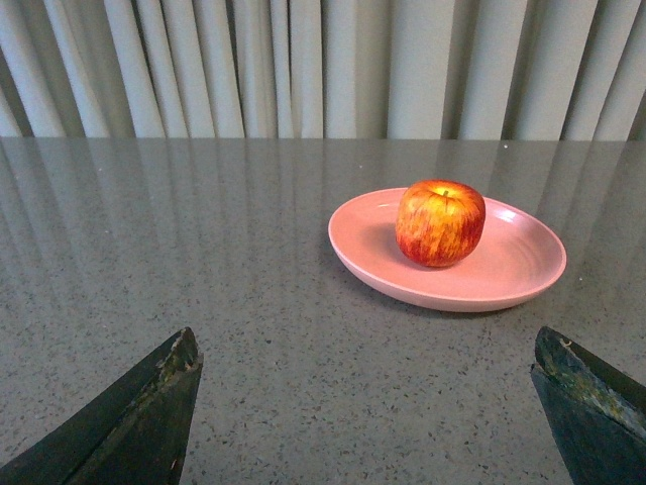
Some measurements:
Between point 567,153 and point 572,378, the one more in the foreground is point 572,378.
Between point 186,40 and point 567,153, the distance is 64 centimeters.
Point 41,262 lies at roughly 35 centimeters from the camera.
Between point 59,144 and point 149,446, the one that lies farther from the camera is point 59,144.
